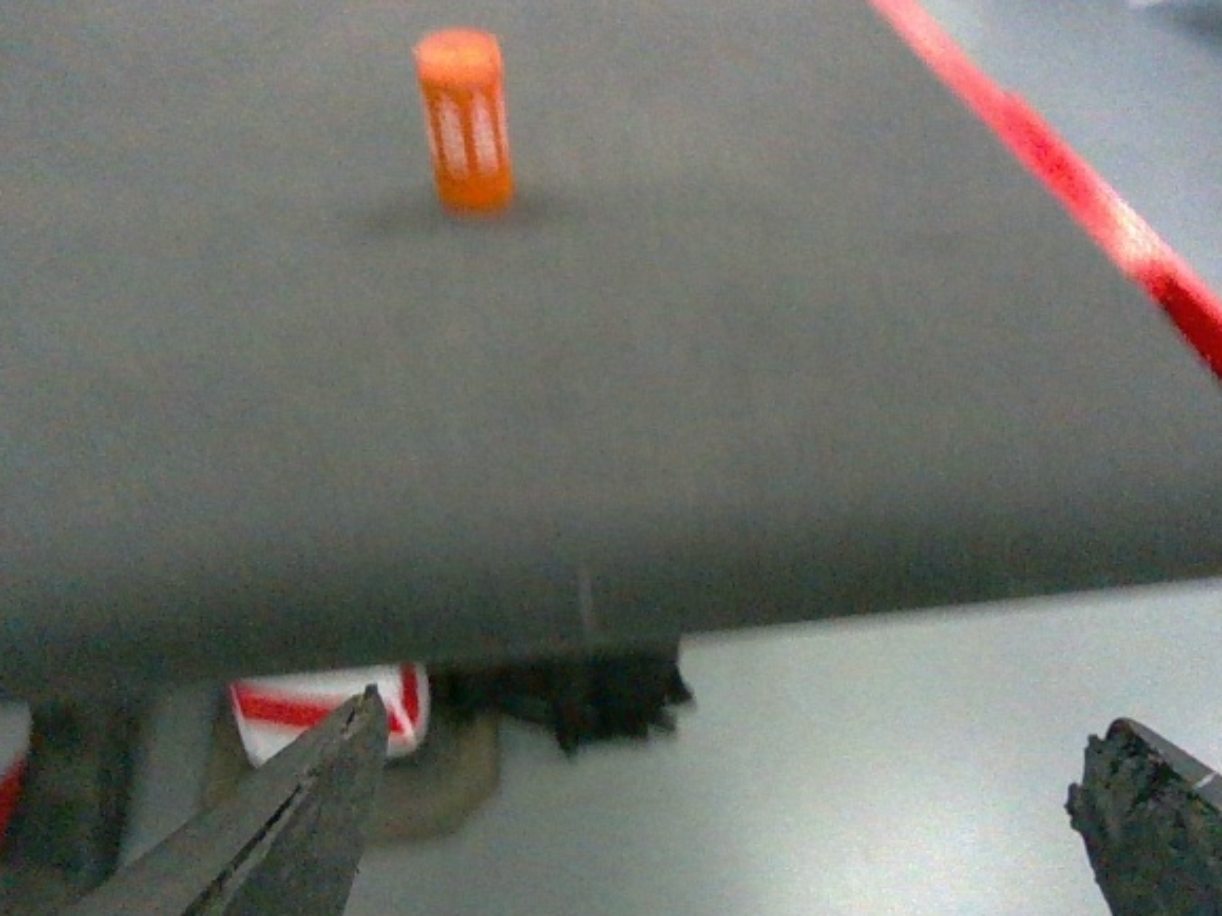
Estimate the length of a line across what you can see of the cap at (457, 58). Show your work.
Real size ≈ 4.2 cm
Endpoints: (416, 58), (499, 58)
Apparent size = 499 - 416 = 83 px
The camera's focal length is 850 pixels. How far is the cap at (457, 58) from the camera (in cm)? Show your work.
Distance from the camera = focal length × real size / apparent size = 850 × 4.2 / 83 = 43.0 cm
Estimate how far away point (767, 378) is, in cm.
40.0
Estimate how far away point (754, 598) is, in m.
0.356
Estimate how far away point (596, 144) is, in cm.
55.6
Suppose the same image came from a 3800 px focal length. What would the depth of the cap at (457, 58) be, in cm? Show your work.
Distance from the camera = focal length × real size / apparent size = 3800 × 4.2 / 83 = 192.3 cm
